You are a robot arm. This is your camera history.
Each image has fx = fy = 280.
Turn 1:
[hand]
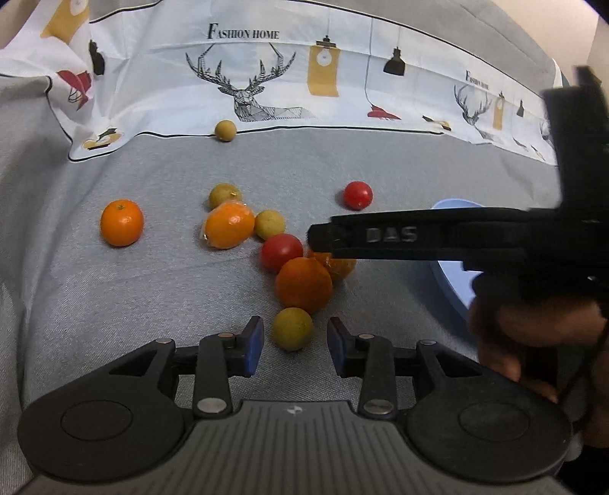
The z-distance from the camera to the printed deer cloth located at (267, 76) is 17 inches.
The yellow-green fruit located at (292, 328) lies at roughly 7 inches from the camera.
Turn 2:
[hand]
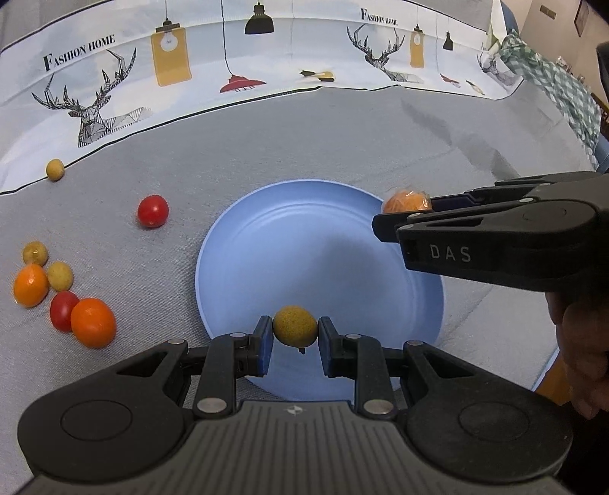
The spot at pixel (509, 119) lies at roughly 23 inches from the camera.
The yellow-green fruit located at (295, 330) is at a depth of 5 inches.
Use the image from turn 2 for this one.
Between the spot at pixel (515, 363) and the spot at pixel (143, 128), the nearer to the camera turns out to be the spot at pixel (515, 363).
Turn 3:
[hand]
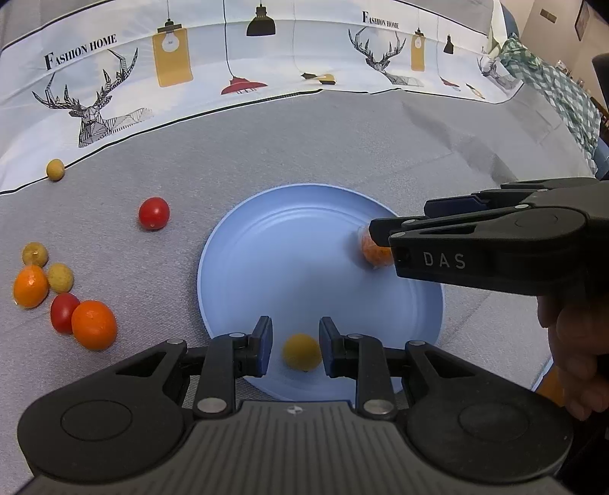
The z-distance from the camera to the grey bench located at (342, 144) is 14 inches.
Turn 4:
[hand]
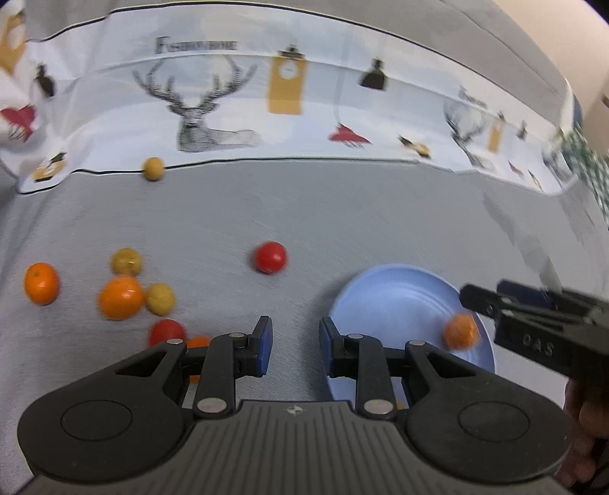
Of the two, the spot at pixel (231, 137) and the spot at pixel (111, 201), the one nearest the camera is the spot at pixel (111, 201).
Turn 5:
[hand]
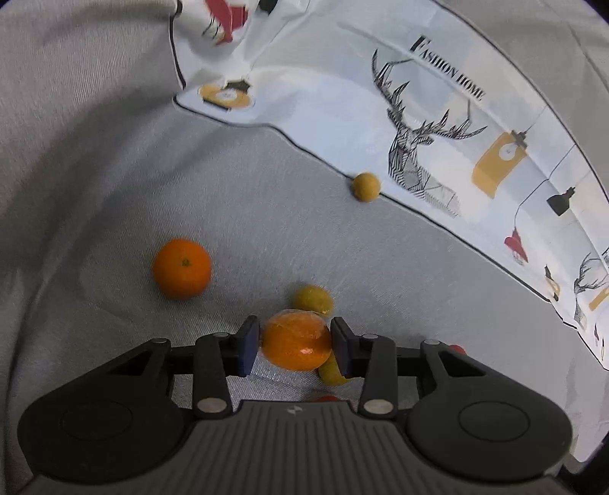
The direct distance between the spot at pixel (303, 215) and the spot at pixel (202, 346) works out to 7 inches.
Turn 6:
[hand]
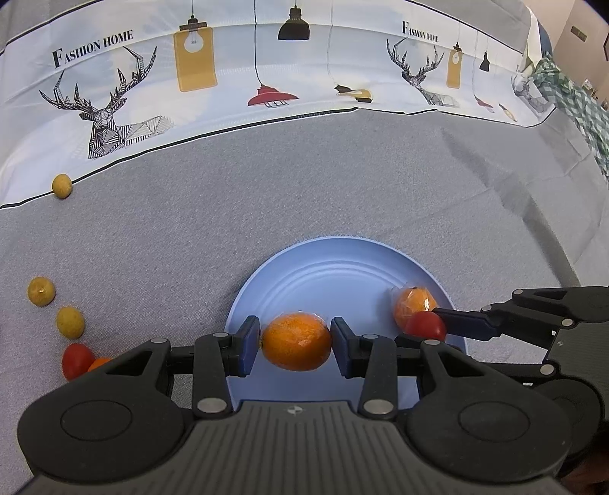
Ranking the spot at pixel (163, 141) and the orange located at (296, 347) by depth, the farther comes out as the spot at pixel (163, 141).
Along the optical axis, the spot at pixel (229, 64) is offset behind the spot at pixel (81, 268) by 6 inches.
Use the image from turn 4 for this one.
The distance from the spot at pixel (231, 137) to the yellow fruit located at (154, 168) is 5 inches.
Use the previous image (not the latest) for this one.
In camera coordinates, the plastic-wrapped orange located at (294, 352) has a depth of 5 inches.
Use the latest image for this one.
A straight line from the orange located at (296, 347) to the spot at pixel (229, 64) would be 17 inches long.
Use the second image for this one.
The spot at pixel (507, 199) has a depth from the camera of 5 inches.
